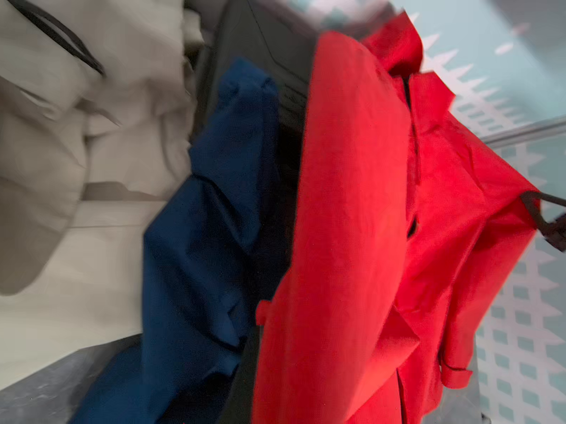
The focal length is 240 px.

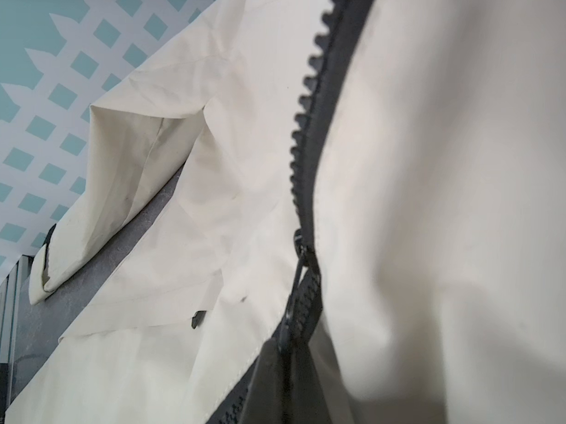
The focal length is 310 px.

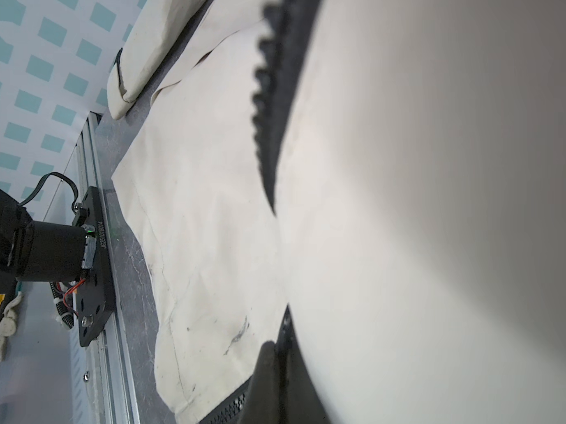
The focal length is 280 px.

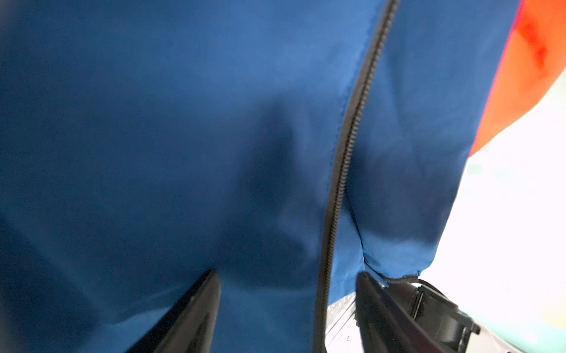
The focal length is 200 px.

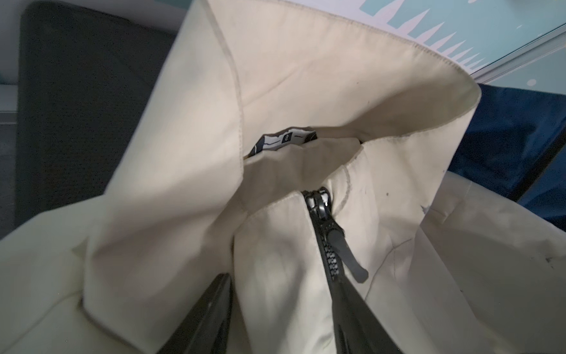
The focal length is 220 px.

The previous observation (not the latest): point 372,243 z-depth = 24.6 centimeters.
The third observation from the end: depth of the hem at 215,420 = 16.3 centimeters.
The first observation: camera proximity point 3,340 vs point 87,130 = Point 3,340.
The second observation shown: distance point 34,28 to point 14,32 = 2.5 centimeters.
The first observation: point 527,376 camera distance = 66.2 centimeters.
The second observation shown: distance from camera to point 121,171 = 32.1 centimeters.
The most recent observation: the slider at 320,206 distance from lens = 12.2 centimeters.
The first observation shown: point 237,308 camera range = 23.8 centimeters.
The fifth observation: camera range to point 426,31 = 29.8 centimeters.
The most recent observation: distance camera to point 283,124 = 15.1 centimeters.
